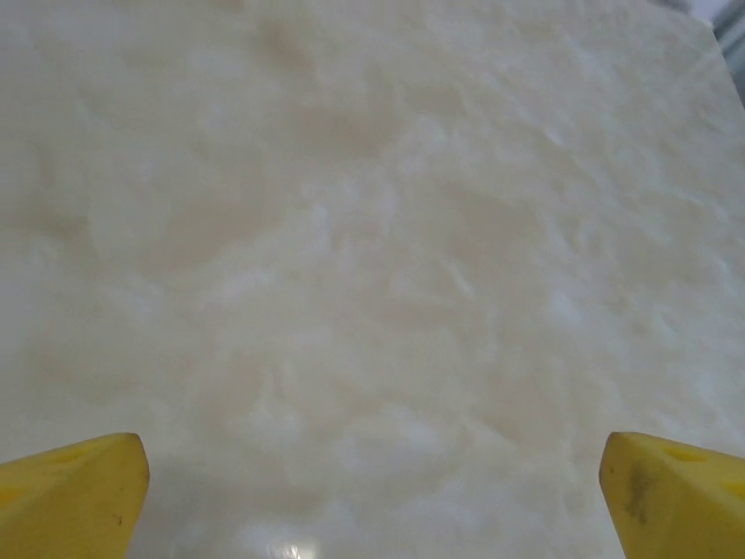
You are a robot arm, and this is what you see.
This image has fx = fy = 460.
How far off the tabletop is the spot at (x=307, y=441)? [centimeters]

Its height is 0.0 cm.

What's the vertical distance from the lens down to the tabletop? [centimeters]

It's 15.0 cm up.

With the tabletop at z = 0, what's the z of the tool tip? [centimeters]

I'd estimate 5.6 cm.

